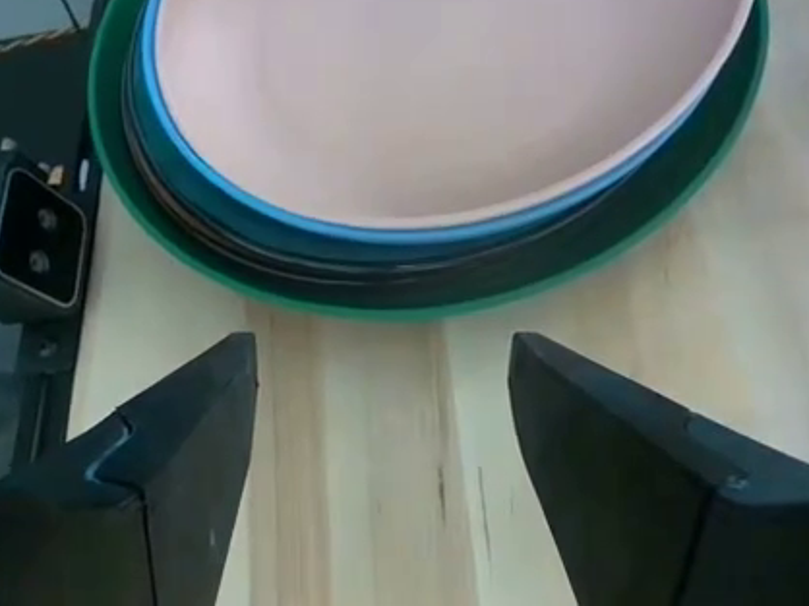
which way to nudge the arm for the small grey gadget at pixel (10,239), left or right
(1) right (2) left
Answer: 2
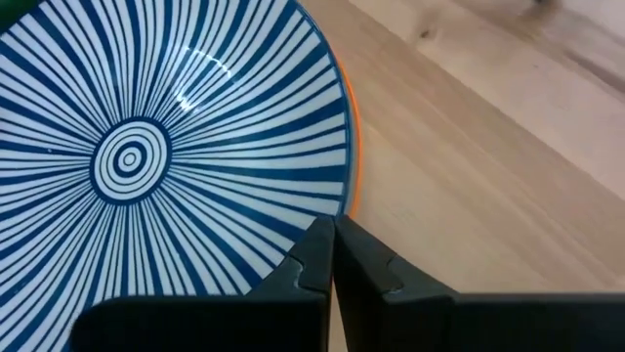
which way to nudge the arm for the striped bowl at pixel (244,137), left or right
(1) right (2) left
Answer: 2
